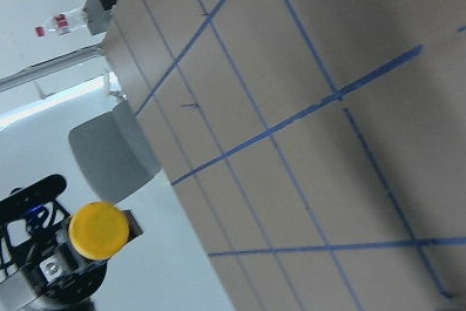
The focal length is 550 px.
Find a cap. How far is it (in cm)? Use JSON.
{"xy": [99, 228], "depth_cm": 40.8}
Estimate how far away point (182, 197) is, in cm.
159.5
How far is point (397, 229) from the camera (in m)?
0.80
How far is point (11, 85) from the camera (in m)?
1.64
